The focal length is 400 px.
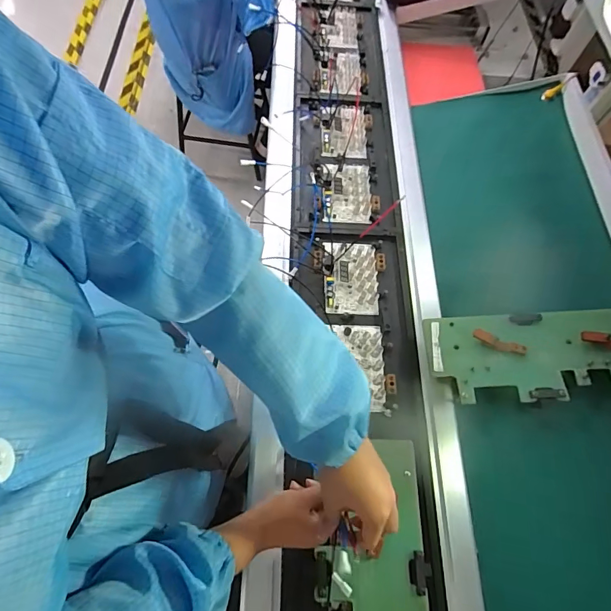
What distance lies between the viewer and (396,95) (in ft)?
3.11

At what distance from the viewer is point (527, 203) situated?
77.3 cm

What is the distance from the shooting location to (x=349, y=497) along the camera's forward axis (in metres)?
0.44

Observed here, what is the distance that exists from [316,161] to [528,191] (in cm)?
41.2

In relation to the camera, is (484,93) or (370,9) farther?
(370,9)

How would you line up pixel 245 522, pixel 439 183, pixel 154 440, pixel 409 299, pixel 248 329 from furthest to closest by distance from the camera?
1. pixel 439 183
2. pixel 409 299
3. pixel 245 522
4. pixel 154 440
5. pixel 248 329

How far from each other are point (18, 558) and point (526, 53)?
148.6cm

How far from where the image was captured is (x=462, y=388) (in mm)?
571

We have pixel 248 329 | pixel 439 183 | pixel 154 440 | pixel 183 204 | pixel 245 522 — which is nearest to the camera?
pixel 183 204

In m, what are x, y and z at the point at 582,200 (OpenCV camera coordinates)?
(0.501, -0.190, 0.723)

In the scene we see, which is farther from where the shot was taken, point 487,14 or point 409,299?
point 487,14

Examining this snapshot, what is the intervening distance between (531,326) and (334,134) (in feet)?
1.71

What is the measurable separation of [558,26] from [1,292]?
4.535 feet

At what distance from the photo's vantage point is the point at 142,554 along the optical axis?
1.134 ft

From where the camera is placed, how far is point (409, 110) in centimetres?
90.5

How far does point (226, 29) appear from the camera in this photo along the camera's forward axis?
1156mm

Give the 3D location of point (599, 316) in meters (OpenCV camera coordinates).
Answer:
(0.432, 0.016, 0.586)

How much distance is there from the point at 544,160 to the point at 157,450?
0.81m

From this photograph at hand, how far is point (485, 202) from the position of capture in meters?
0.81

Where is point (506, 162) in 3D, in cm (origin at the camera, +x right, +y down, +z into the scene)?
(39.4, -28.0, 78.3)

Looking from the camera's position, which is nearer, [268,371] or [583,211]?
[268,371]

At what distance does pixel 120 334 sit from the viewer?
1.307 ft

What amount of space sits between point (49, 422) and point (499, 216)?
828 mm
